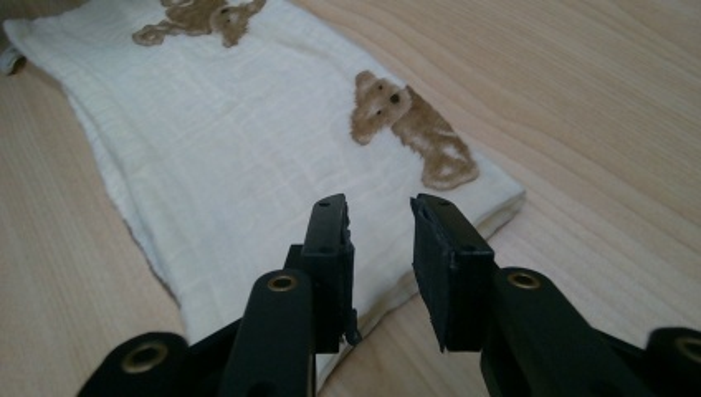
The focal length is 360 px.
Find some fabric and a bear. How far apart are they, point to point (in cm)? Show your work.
Fabric: at (215, 119), depth ≈ 19.5 cm
Bear: at (391, 106), depth ≈ 18.7 cm
Offset across the image ≈ 9.4 cm
Depth offset = 19.5 - 18.7 = 0.8 cm
Straight-line distance = √(offset across the image² + depth offset²) = √(9.4² + 0.8²) = 9.4 cm
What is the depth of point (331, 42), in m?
0.216
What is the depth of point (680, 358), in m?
0.053
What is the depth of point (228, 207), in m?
0.168
